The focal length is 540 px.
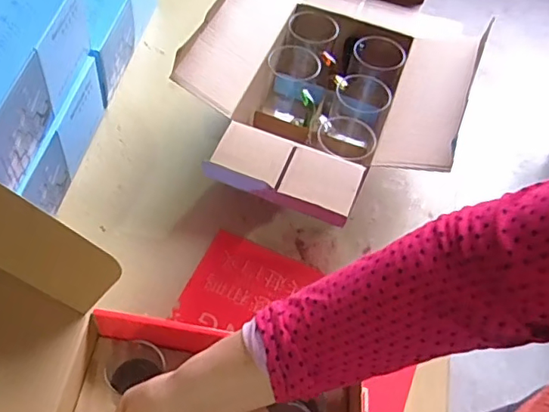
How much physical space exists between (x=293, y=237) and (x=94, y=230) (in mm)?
271

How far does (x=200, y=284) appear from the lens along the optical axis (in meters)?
0.687

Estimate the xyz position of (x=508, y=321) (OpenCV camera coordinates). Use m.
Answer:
(0.141, 0.070, 0.337)

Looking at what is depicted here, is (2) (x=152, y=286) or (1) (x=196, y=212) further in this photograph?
(1) (x=196, y=212)

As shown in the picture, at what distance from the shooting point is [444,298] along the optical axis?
350 millimetres

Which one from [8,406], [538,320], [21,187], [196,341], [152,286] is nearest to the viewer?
[538,320]

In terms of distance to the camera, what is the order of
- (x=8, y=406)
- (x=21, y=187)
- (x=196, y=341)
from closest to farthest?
(x=8, y=406) → (x=196, y=341) → (x=21, y=187)

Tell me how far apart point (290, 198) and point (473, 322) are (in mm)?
306

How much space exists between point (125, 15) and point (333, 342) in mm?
679

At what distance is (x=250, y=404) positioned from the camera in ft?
1.364

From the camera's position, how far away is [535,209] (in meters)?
0.315

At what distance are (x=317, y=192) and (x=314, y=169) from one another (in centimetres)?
3.9

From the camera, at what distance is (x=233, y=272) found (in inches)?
27.47

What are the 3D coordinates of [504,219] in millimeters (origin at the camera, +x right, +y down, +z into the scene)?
(134, 8, 330)

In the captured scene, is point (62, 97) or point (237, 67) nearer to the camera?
point (62, 97)

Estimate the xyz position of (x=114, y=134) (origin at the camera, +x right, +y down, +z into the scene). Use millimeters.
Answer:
(-251, -111, 826)

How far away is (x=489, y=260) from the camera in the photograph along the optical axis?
1.075ft

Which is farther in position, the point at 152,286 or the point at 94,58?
the point at 94,58

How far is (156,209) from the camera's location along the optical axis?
762mm

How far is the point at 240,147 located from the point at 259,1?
0.295 meters

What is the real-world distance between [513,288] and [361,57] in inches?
24.36

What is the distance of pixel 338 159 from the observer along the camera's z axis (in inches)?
27.56

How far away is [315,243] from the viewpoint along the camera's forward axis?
28.94 inches
